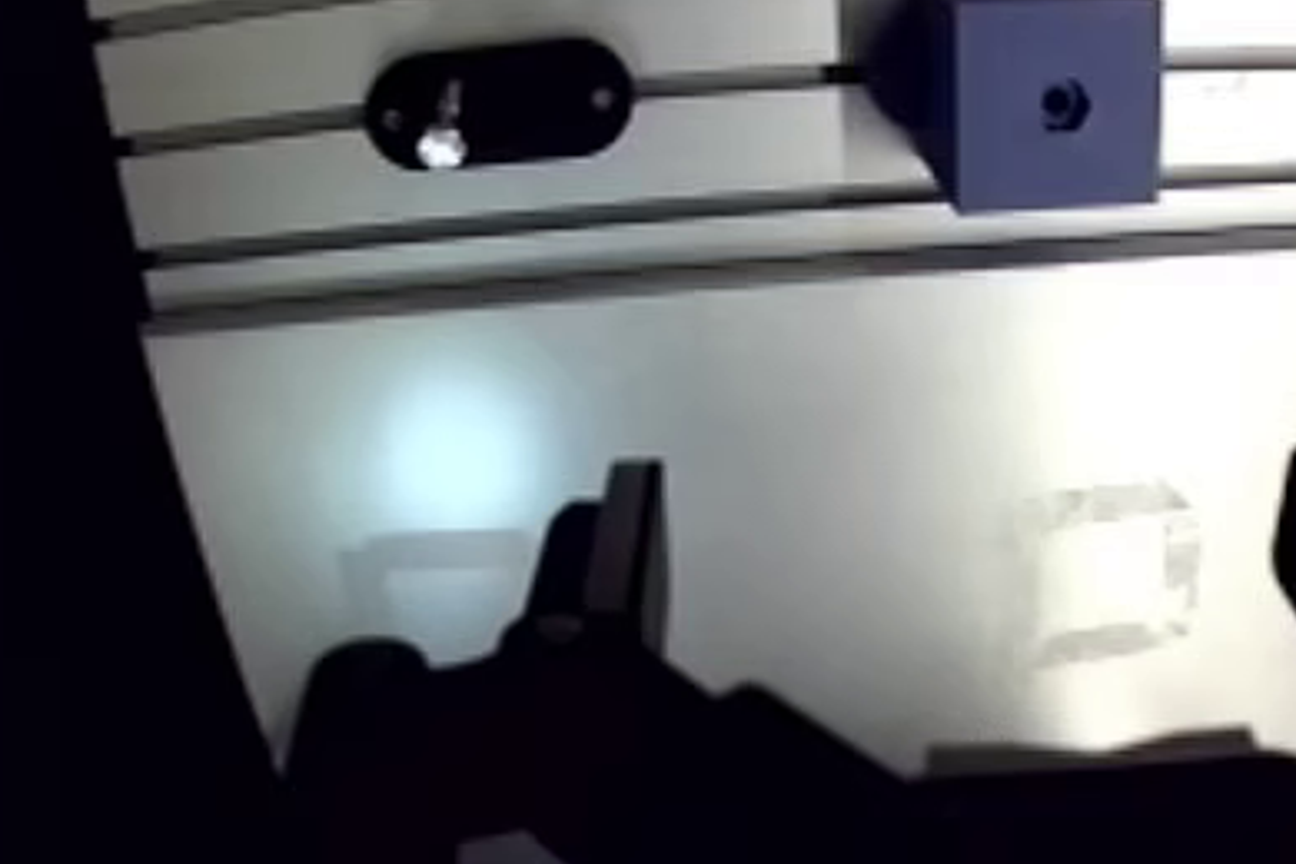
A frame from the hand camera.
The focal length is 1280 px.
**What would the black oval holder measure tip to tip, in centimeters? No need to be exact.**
Roughly 11 centimetres.

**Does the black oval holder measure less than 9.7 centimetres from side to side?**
Yes

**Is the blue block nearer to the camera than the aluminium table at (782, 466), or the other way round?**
I'd say the blue block.

